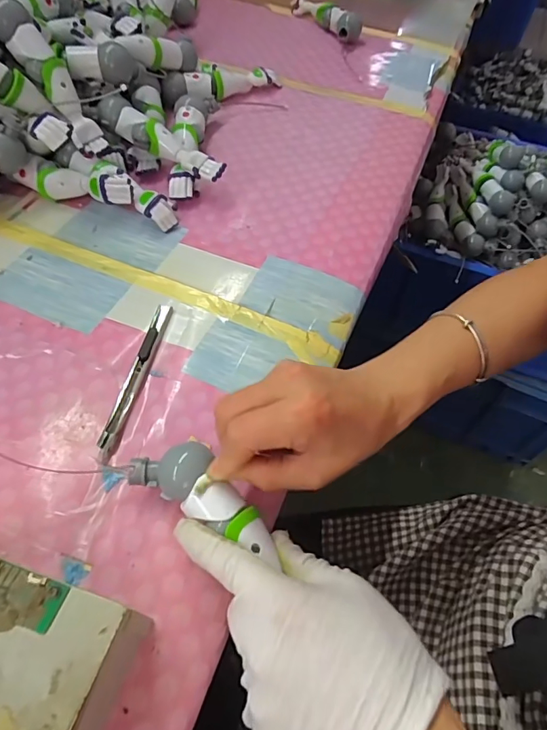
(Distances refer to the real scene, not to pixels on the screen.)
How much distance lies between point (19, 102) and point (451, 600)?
0.600 metres

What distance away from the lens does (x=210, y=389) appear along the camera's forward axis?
1.158 ft

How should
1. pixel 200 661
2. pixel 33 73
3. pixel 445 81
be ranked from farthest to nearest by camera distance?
1. pixel 445 81
2. pixel 33 73
3. pixel 200 661

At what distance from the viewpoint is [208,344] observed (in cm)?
37.2

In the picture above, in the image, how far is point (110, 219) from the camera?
17.97 inches

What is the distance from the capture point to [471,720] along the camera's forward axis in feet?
1.085

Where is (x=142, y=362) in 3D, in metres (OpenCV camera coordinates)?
(-0.099, -0.003, 0.359)

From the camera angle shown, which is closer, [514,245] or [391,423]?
[391,423]

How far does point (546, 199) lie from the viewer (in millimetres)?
723

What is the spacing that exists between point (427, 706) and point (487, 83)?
2042 mm

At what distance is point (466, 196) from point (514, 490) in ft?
2.340

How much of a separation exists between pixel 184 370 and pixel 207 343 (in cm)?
3.0

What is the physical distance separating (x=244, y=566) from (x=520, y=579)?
24.2 centimetres

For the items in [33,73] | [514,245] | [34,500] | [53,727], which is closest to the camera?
[53,727]

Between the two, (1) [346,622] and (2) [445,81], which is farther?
(2) [445,81]

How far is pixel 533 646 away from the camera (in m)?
0.290

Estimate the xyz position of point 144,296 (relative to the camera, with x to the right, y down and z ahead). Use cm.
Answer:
(-10.9, -6.0, 40.0)

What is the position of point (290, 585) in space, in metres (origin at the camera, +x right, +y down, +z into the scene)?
(0.009, 0.107, 0.231)

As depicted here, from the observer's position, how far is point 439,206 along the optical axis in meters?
0.757

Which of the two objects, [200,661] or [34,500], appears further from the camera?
[34,500]

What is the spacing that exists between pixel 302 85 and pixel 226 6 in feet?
0.859

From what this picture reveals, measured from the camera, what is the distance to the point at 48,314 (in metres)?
0.389

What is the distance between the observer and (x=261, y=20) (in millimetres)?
692
